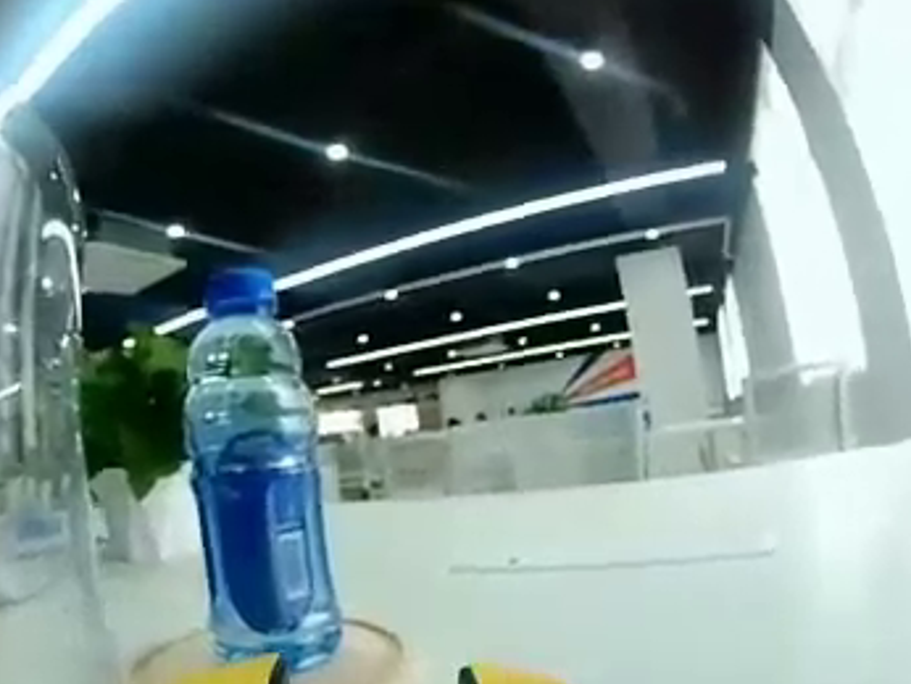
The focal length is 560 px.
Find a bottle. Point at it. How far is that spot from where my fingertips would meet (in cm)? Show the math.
Where the fingertips would meet: at (426, 621), depth ≈ 12.8 cm
Bottle: at (246, 393), depth ≈ 25.8 cm
Forward = object depth - fingertip depth = 25.8 - 12.8 = 13.0 cm
Right of the fingertips ≈ -7.5 cm
Down from the fingertips ≈ -5.6 cm
Straight-line distance = √(forward² + right² + down²) = √(13.0² + (-7.5)² + (-5.6)²) = 16.0 cm
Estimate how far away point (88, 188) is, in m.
3.153
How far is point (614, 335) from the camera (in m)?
4.978
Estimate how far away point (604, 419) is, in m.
1.113
